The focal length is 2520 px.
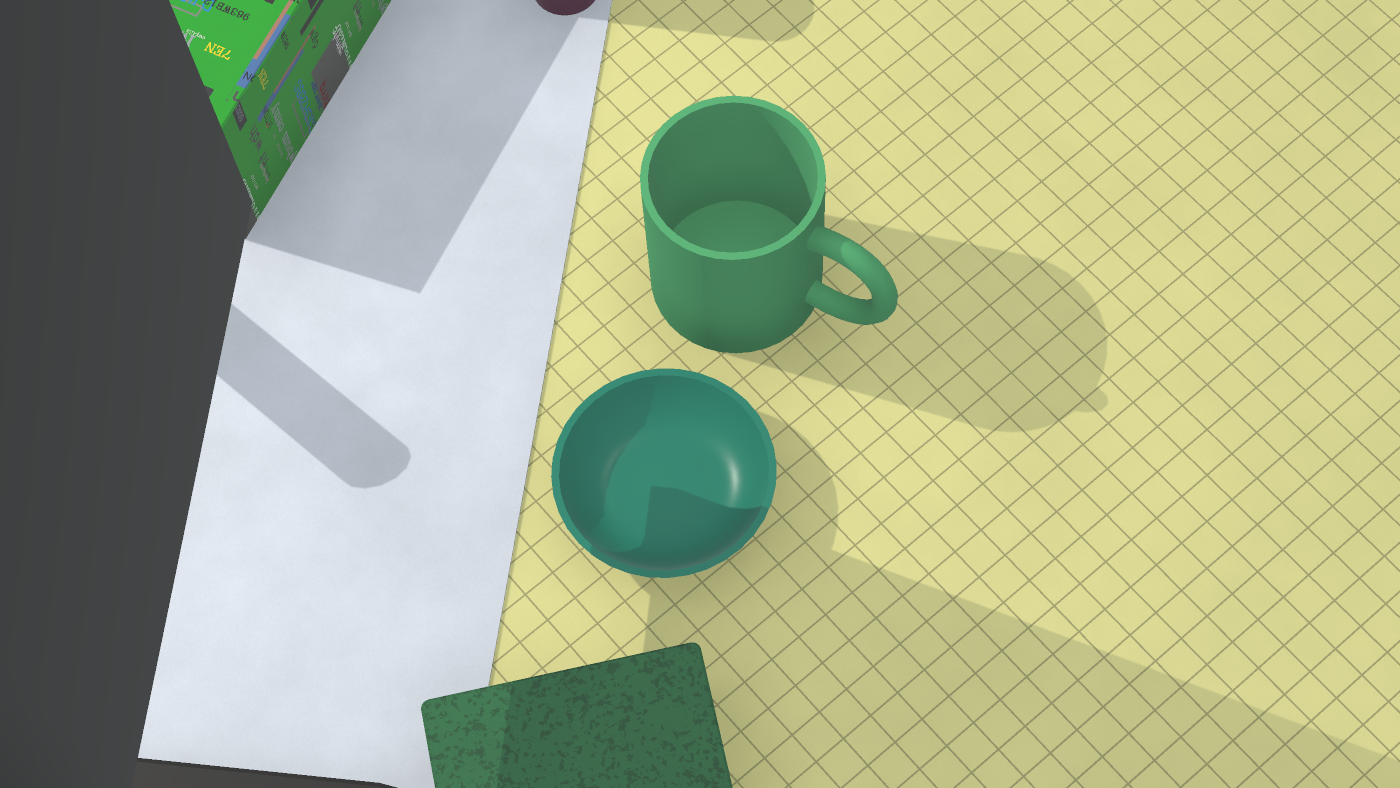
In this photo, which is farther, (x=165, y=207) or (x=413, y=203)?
(x=413, y=203)

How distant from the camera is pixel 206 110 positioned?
0.820m

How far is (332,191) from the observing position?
1.040 metres

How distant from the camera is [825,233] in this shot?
37.18 inches

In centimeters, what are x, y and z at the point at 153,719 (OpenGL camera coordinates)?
(-20.7, -12.3, -95.1)

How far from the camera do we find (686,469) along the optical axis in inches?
38.69

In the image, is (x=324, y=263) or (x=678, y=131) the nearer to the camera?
(x=678, y=131)

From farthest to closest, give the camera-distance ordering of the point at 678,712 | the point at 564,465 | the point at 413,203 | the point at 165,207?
1. the point at 413,203
2. the point at 564,465
3. the point at 678,712
4. the point at 165,207

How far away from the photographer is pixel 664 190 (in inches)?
38.91

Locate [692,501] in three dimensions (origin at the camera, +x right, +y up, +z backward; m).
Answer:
(-0.003, -0.042, -0.977)

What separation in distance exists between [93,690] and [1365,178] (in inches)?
22.02

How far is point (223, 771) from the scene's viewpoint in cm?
93.2

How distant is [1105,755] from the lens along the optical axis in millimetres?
936

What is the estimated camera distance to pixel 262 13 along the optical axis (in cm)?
98.7

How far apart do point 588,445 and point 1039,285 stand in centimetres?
19.4

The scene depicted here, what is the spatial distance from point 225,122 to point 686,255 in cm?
18.8

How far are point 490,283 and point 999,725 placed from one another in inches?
10.68
